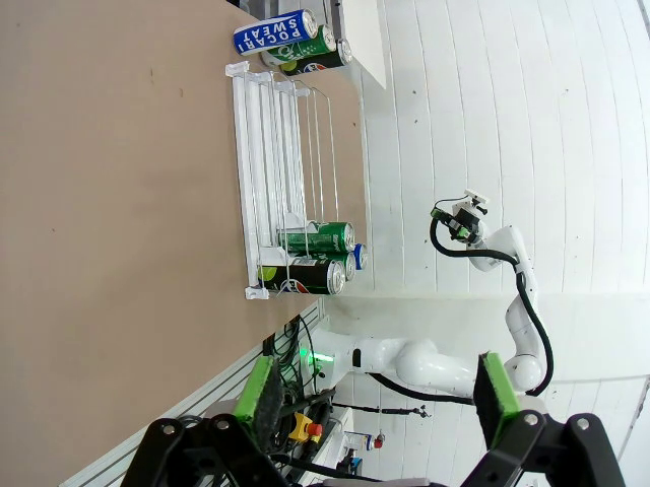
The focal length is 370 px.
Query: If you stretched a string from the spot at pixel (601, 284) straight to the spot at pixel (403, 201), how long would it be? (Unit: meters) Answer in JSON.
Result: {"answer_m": 1.280}
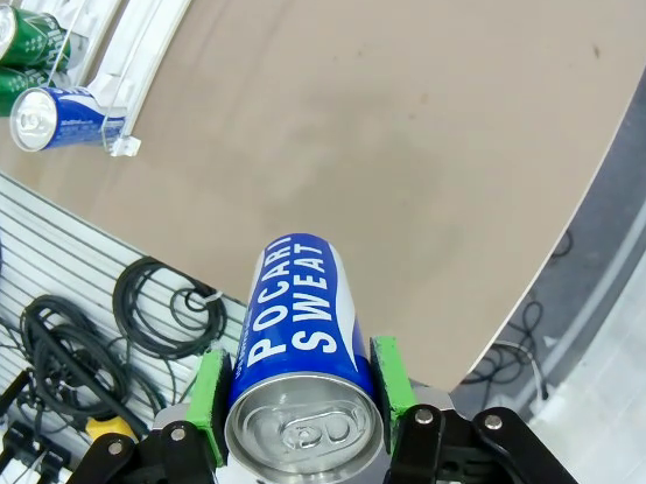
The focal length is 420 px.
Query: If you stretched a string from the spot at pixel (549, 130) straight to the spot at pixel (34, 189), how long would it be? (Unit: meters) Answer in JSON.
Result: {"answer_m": 0.604}
